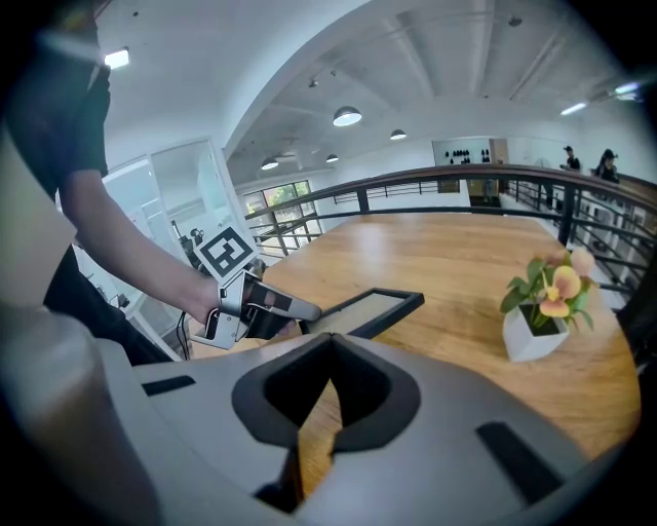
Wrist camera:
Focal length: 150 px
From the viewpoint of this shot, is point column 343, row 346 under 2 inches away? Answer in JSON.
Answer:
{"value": false}
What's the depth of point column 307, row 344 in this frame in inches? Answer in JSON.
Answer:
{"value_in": 3}
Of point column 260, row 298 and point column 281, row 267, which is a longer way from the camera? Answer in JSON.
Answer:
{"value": "point column 281, row 267"}
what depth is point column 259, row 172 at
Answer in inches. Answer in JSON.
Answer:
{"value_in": 168}
